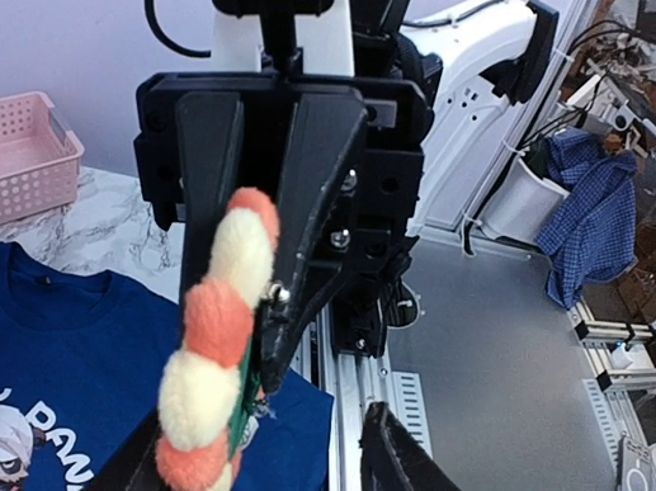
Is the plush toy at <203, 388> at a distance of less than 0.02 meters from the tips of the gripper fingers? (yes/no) no
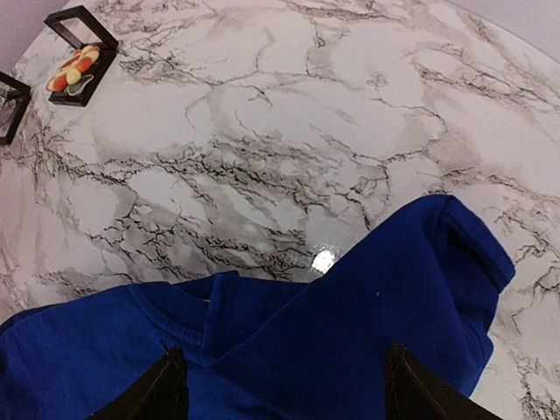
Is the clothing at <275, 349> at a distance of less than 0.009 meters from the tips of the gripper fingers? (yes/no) no
